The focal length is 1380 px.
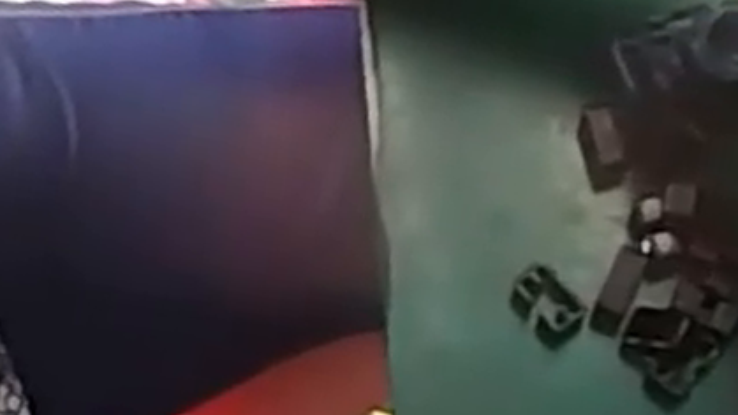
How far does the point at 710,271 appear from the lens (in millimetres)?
309

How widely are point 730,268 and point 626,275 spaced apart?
0.024m

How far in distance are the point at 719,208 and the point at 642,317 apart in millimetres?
32

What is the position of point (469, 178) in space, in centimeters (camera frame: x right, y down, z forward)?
(2.4, -0.7, 33.0)

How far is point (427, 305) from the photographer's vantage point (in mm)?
319

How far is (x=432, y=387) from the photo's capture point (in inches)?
12.36

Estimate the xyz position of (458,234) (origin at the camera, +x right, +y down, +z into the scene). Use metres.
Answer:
(0.021, 0.006, 0.324)

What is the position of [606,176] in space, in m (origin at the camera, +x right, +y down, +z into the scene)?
(0.056, -0.007, 0.325)

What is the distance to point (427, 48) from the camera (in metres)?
0.347

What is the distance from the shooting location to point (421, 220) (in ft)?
1.066

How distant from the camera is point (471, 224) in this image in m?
0.325

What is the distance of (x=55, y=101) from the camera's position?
0.513 meters

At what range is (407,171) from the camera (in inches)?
13.02

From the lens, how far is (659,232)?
312mm
